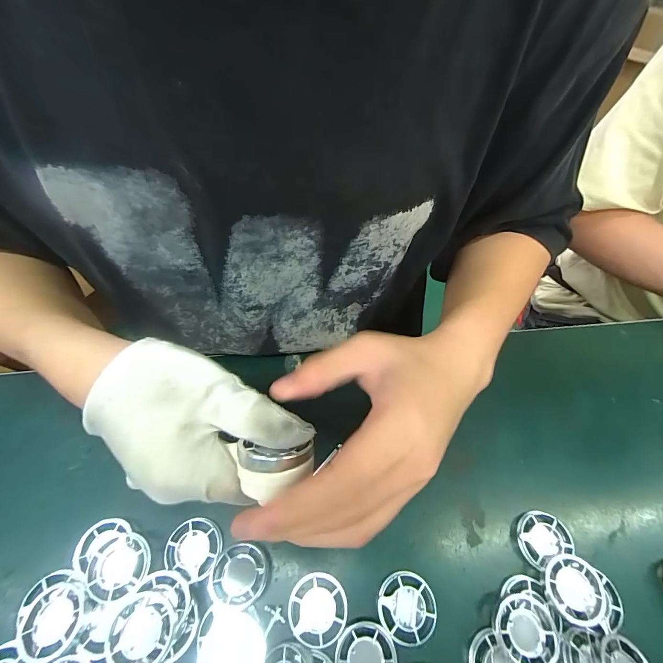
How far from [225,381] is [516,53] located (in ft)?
0.75

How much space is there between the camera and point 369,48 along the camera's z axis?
0.15 meters

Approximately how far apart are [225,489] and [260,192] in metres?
0.16

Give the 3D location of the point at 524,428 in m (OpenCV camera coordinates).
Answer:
(0.178, 0.090, 0.309)

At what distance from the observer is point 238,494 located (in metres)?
0.17

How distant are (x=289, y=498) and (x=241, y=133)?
0.563 feet

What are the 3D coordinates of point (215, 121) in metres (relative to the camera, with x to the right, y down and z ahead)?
(-0.055, -0.100, 0.160)

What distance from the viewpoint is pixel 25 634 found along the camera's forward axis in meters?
0.21

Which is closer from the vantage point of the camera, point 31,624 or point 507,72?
point 507,72

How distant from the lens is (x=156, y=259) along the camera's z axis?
22.4cm

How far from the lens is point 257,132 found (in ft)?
0.54

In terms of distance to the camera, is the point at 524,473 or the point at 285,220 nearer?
the point at 285,220

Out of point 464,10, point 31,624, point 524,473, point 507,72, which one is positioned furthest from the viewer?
point 524,473

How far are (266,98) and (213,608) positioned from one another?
30.3cm

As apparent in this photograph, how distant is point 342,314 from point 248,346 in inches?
3.57

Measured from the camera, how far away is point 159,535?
0.830ft

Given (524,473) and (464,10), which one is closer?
(464,10)

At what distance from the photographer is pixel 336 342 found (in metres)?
0.32

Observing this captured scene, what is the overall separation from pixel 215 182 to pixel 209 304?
11.1 cm

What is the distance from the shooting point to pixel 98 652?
0.21 metres

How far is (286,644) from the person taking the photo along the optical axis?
21.4 centimetres

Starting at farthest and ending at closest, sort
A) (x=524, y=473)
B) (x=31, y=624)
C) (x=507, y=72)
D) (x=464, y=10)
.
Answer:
(x=524, y=473) → (x=31, y=624) → (x=507, y=72) → (x=464, y=10)

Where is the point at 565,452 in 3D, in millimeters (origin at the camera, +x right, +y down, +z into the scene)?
(207, 107, 297)
